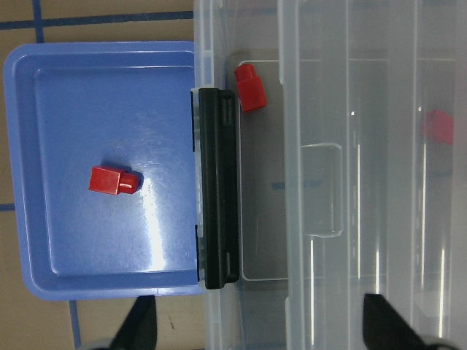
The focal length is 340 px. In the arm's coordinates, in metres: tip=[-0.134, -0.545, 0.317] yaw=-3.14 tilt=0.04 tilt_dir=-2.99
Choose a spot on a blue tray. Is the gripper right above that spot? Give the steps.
Blue tray: pixel (88, 105)
Spot straight below the gripper: (241, 222)
Error right in the picture: about -0.195 m
Error up in the picture: about 0.125 m
Picture right, in the arm's axes = (cos(yaw), sin(yaw)) = (cos(-3.14), sin(-3.14)) = (-1.000, -0.002)
Picture up, in the arm's axes = (-sin(yaw), cos(yaw)) = (0.002, -1.000)
Move = error right * picture right + error up * picture up = -0.195 * (-1.000, -0.002) + 0.125 * (0.002, -1.000) = (0.195, -0.125) m
New position = tip + move = (-0.134, -0.545) + (0.195, -0.125) = (0.061, -0.670) m
Distance to move = sqrt(0.195^2 + (-0.125)^2) = 0.232 m
Lined up (within 0.02 m)? 0.232 >= 0.02, so no
